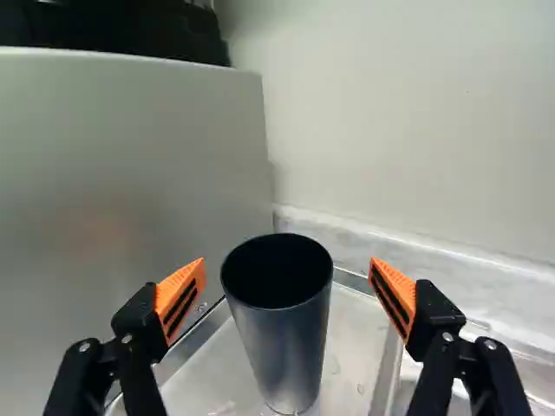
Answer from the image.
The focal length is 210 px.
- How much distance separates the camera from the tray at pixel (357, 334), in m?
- Approximately 0.278 m
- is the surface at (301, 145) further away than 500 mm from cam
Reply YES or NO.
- NO
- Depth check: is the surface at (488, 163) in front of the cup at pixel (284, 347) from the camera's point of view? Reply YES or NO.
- NO
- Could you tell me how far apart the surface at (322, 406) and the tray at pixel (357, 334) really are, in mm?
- Approximately 96 mm
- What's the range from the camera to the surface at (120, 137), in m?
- Approximately 0.163 m
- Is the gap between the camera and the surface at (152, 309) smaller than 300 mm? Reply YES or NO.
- YES
